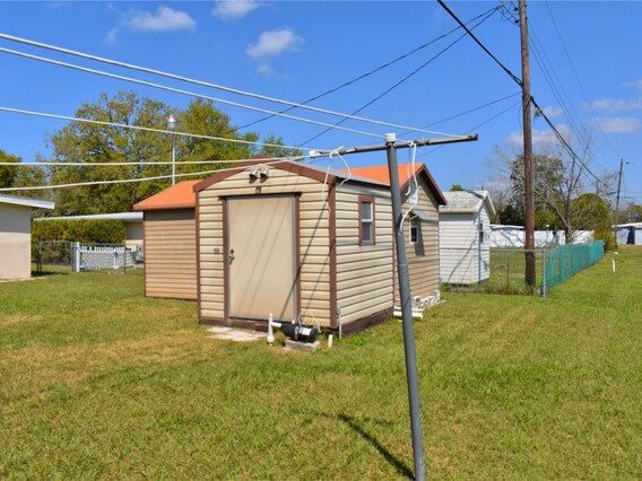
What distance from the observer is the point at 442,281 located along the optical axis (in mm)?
15244

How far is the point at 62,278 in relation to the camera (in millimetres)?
17391

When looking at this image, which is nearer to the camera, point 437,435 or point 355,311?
point 437,435

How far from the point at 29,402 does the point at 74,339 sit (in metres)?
2.83

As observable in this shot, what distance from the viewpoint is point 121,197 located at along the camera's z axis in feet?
127

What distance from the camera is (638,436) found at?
387 cm

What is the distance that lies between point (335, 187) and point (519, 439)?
459cm

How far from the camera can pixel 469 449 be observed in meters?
3.66

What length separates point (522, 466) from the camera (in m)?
3.39

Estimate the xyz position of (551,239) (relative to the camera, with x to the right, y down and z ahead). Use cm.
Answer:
(1787, -4, 3988)

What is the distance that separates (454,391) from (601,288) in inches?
441

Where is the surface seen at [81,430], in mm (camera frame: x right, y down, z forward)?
(-1869, 1489, 3980)

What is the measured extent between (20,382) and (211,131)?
1362 inches

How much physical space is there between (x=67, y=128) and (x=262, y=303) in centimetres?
3675

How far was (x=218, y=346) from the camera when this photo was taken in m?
6.98

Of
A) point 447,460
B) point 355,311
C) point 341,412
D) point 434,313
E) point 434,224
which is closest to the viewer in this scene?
point 447,460

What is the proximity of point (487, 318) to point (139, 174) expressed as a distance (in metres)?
34.2

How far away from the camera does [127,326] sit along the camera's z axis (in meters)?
8.34

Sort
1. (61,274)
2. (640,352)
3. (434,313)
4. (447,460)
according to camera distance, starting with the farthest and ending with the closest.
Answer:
(61,274) → (434,313) → (640,352) → (447,460)

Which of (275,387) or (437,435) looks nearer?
(437,435)

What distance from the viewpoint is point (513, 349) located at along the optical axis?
6.76 meters

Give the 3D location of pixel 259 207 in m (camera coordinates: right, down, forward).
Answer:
(-0.98, -0.53, 8.09)

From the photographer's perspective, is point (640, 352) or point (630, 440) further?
point (640, 352)
